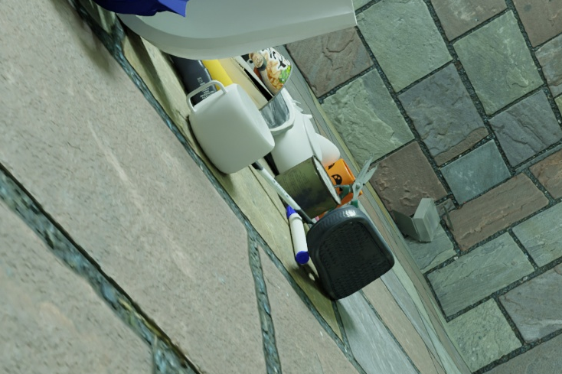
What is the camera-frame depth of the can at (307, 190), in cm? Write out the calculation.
Opposite edges: (295, 165), (321, 215)
Actual size across the view ≈ 9.0 cm
Size in the image = √((321 - 295)² + (215 - 165)²) = 56 px
Focal length ≈ 700 px
Distance = focal length × actual size / size in the image = 700 × 9.0 / 56 = 112.5 cm
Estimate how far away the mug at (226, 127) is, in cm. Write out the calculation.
Opposite edges: (204, 84), (250, 165)
Actual size across the view ≈ 10.9 cm
Size in the image = √((250 - 204)² + (165 - 84)²) = 93 px
Distance = focal length × actual size / size in the image = 700 × 10.9 / 93 = 82.0 cm
